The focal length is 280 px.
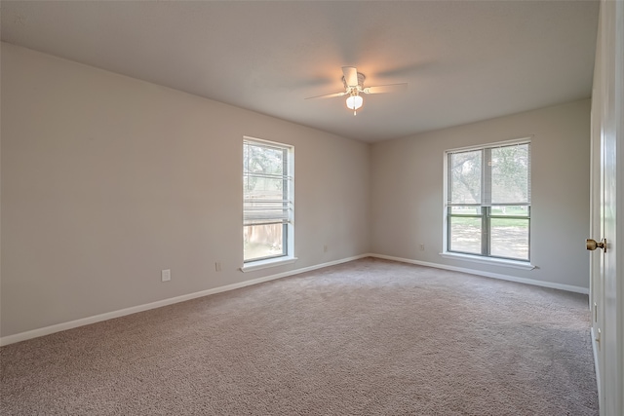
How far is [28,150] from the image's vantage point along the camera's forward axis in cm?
243

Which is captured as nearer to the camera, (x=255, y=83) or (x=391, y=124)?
(x=255, y=83)

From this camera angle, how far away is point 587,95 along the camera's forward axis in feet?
11.5

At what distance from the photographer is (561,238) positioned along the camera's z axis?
12.6 feet

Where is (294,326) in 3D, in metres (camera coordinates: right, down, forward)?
(-0.16, 1.13, 2.68)

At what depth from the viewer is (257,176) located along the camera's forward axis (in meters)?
4.27

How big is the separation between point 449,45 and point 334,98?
1.48 m

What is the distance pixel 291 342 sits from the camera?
7.81 ft

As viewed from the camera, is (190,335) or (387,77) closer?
(190,335)

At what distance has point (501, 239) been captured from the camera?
14.7ft

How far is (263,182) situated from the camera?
4352mm

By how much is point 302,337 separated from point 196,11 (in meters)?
2.67

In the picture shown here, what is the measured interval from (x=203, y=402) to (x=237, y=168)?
2.85 metres

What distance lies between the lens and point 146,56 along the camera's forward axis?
2570mm

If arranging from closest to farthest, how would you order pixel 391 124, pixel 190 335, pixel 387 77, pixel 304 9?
pixel 304 9
pixel 190 335
pixel 387 77
pixel 391 124

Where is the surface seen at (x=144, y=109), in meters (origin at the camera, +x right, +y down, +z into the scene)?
(-1.84, -1.08, 3.09)

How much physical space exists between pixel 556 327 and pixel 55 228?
4.73 metres

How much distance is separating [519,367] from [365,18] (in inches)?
108

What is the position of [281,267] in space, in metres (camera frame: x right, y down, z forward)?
(-0.49, 0.95, 4.50)

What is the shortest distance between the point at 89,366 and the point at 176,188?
1.90m

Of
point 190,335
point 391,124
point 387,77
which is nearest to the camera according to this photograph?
point 190,335

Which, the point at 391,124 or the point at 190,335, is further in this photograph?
the point at 391,124

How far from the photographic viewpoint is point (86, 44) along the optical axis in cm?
238
